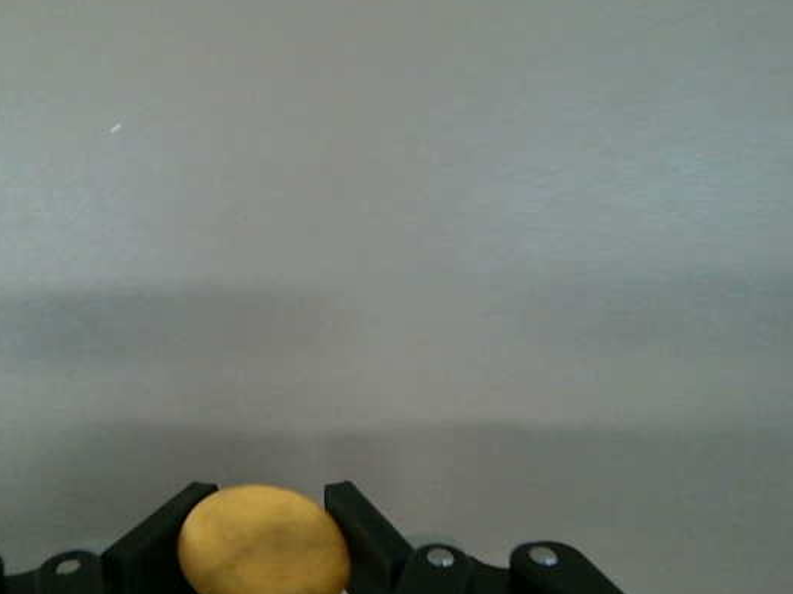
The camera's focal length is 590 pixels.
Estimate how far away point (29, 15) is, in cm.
24.8
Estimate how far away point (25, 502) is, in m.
0.26
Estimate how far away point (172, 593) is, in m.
0.12
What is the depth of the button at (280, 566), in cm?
12.3
